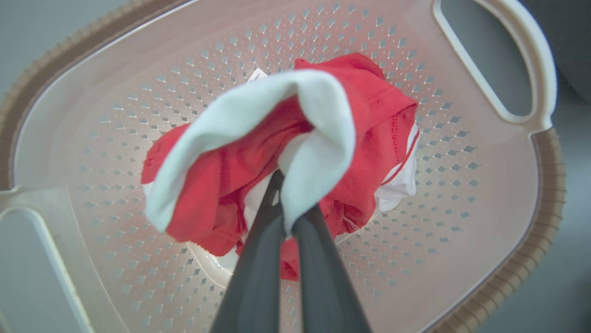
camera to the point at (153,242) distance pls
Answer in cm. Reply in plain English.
Seen from the camera, the point at (153,242) lies at a depth of 18.7 cm.
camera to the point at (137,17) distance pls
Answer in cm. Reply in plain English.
Seen from the camera, the point at (137,17) lies at a depth of 12.3 cm.
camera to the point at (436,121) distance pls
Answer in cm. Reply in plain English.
Seen from the camera, the point at (436,121) lies at a depth of 19.4 cm.
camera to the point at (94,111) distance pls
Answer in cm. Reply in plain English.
Seen from the camera, the point at (94,111) lies at a depth of 14.5 cm.
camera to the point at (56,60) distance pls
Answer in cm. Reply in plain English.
Seen from the camera, the point at (56,60) lies at a depth of 11.1 cm.
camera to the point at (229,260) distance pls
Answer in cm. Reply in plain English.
Seen from the camera, the point at (229,260) lies at a depth of 23.4 cm.
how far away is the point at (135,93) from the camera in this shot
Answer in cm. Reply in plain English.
The z-distance from the camera to the point at (135,93) is 15.9 cm.
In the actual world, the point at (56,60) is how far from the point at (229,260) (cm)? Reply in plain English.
The real-world distance between the point at (56,60) and the point at (229,260) is approximately 20.8 cm.
